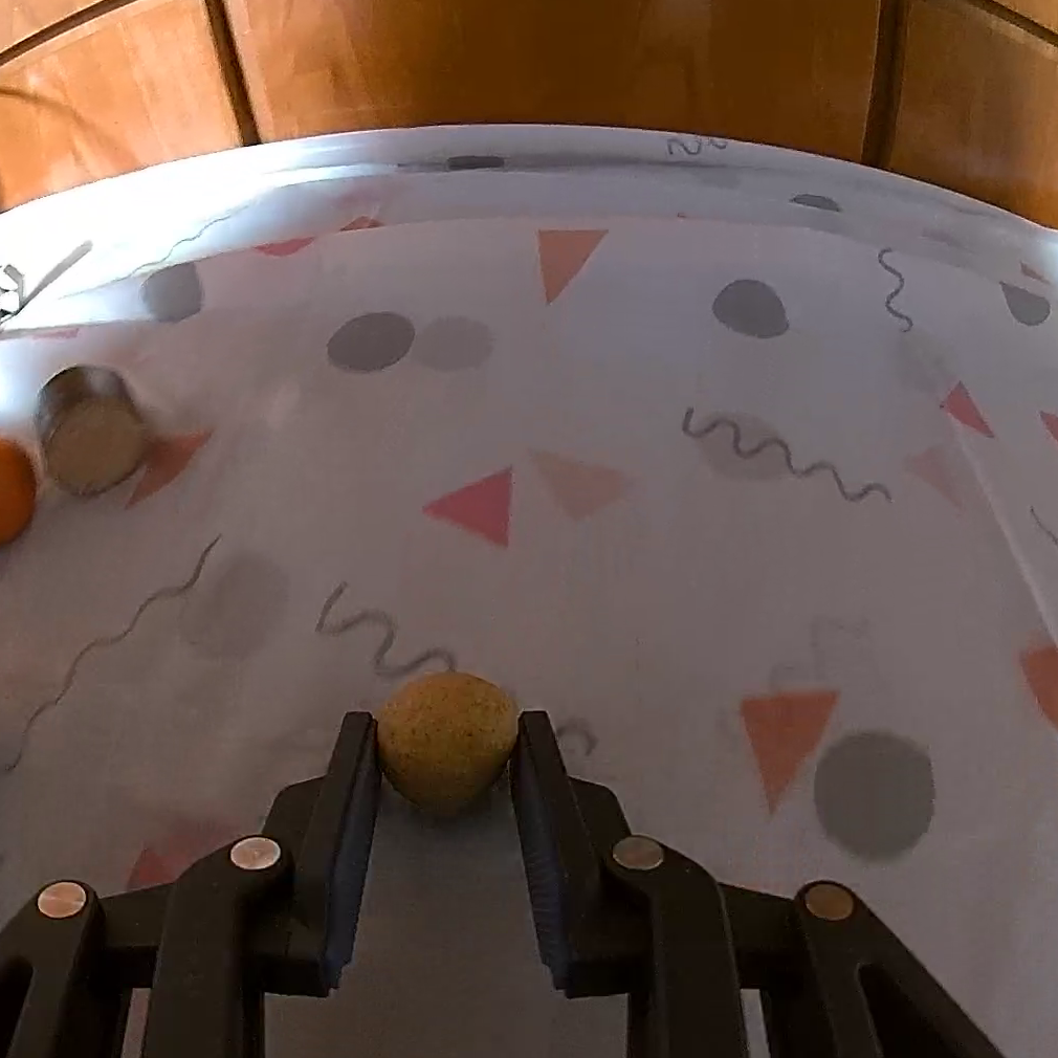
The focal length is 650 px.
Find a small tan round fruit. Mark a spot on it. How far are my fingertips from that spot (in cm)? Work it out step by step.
Where the fingertips would meet: pixel (449, 737), depth ≈ 12.9 cm
Small tan round fruit: pixel (448, 727), depth ≈ 11.0 cm
Ahead = object depth - fingertip depth = 11.0 - 12.9 = -1.9 cm
Right of the fingertips ≈ 0.0 cm
Down from the fingertips ≈ -0.7 cm
Straight-line distance = √(ahead² + right² + down²) = √((-1.9)² + 0.0² + (-0.7)²) = 2.0 cm
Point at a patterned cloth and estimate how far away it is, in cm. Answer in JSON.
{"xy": [867, 524], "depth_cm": 15.2}
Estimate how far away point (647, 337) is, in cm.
20.6
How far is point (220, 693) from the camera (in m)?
0.14
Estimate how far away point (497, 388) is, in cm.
19.8
